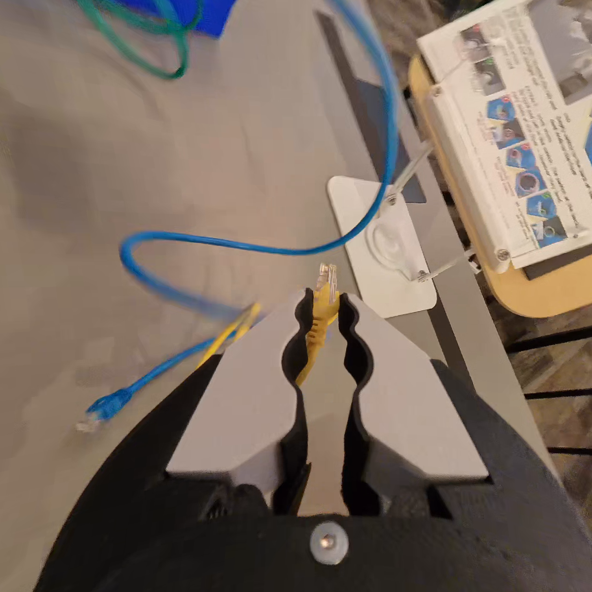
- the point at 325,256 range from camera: 0.434 m
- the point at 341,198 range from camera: 0.484 m
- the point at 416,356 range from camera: 0.090 m
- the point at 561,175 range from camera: 0.317 m
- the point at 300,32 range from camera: 0.582 m
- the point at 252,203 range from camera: 0.407 m
